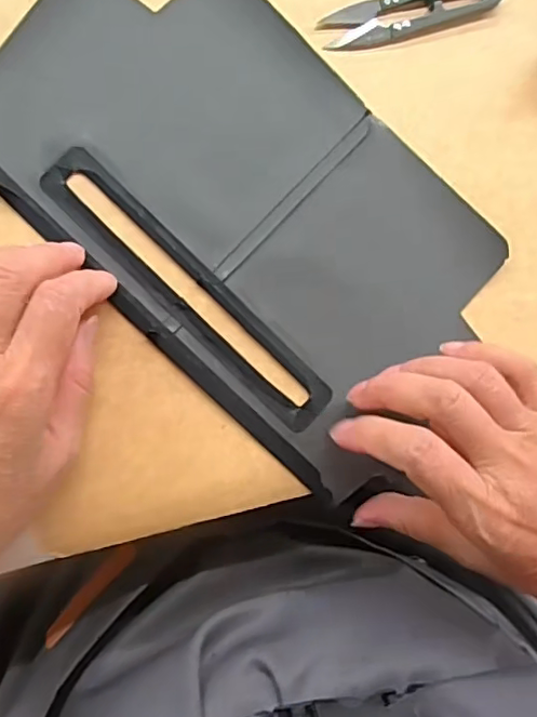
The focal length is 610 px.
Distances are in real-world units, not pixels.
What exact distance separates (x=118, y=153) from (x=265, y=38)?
95 mm

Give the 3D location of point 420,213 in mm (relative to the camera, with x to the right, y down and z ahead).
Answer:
(80, -76, 317)

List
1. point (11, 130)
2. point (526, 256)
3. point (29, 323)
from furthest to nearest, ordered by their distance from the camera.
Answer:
point (526, 256) > point (11, 130) > point (29, 323)

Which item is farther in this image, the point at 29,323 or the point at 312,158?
the point at 312,158

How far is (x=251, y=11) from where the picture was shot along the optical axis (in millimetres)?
307

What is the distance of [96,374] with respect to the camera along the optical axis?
29.4 centimetres

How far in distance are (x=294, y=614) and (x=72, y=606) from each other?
0.459ft

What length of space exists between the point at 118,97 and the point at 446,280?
19.1 centimetres

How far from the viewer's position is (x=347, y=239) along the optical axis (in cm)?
31.3

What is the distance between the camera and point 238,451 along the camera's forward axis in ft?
0.994

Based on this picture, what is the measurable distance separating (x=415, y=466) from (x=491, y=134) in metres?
0.187

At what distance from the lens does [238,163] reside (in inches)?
12.01

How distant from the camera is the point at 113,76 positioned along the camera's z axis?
11.81 inches

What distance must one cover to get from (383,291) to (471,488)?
0.111 meters

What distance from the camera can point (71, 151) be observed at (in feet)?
0.970

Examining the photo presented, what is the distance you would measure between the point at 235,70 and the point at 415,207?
11.5 cm

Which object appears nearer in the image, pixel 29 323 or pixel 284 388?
pixel 29 323

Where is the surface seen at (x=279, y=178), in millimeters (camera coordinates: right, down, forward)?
(6, -91, 308)

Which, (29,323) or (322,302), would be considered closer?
(29,323)

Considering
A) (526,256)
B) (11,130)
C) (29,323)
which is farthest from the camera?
(526,256)

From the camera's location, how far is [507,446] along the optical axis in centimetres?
26.5

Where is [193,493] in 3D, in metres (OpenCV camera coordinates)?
(-0.036, 0.066, 0.302)

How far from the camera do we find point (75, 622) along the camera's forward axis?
14.00 inches
